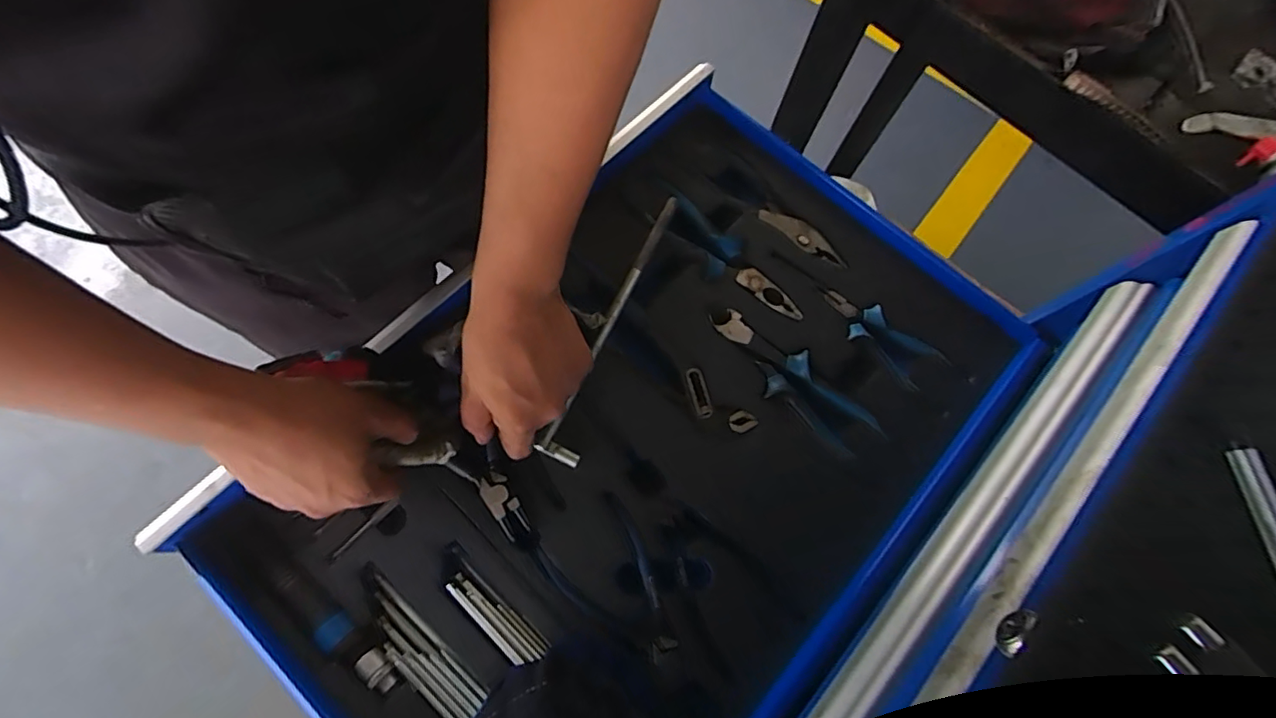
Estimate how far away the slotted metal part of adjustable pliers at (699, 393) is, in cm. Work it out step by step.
Opposite edges: (690, 367), (706, 418)
Real span across the view ~ 4.5 cm
Apparent span = sqrt((706 - 690)**2 + (418 - 367)**2) = 53 px
Focal length ~ 560 px
Depth = focal length * real span / apparent span = 560 * 4.5 / 53 = 47.5 cm
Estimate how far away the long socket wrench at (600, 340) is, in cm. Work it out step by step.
Opposite edges: (678, 202), (550, 458)
Real span across the view ~ 24.3 cm
Apparent span = sqrt((678 - 550)**2 + (458 - 202)**2) = 286 px
Depth = focal length * real span / apparent span = 560 * 24.3 / 286 = 47.6 cm
